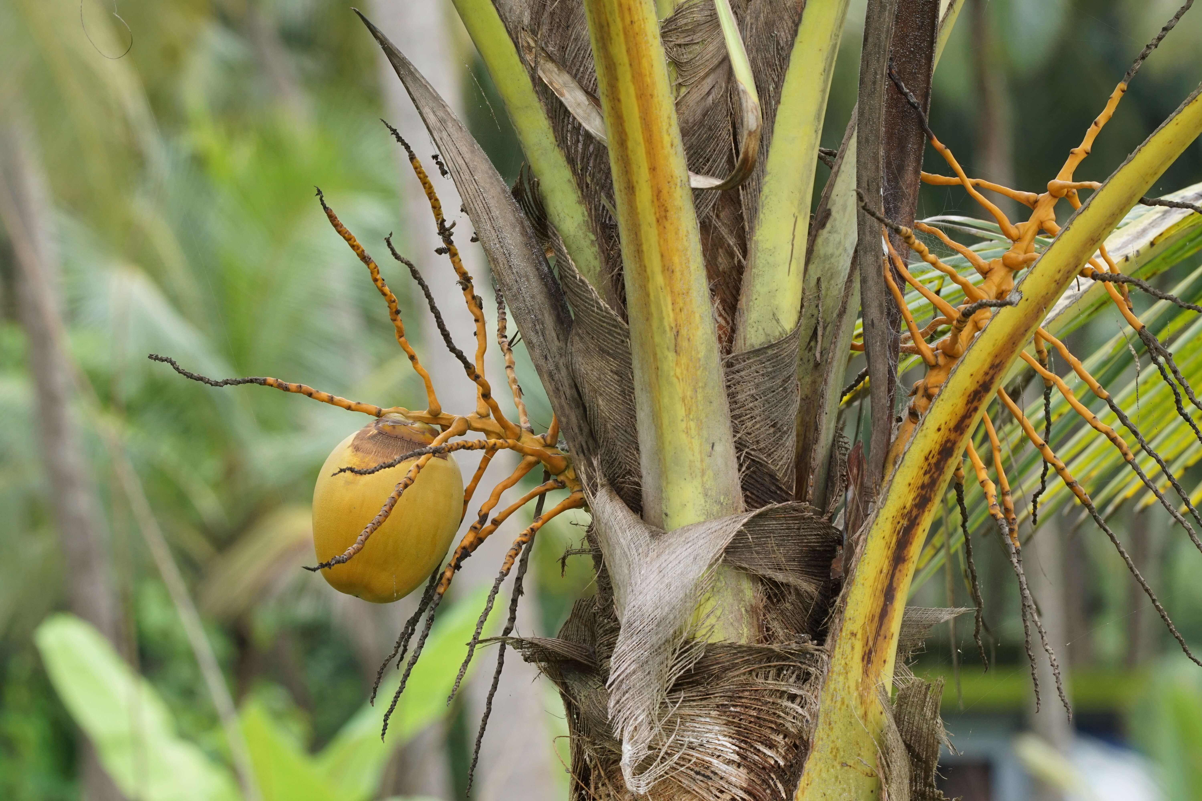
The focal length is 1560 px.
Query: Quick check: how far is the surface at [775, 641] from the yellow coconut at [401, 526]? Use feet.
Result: From the surface at [775, 641] to the yellow coconut at [401, 526] it is 1.4 feet.
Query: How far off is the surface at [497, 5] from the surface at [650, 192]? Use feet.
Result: The estimated distance from the surface at [497, 5] to the surface at [650, 192] is 1.1 feet.
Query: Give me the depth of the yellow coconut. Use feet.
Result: Judging by eye, the yellow coconut is 5.8 feet from the camera.
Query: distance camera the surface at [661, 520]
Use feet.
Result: The scene depth at the surface at [661, 520] is 5.5 feet.
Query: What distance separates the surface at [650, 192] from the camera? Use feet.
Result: The surface at [650, 192] appears at a camera distance of 5.3 feet.
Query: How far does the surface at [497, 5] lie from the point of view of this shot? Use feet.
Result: The surface at [497, 5] is at a depth of 5.8 feet.
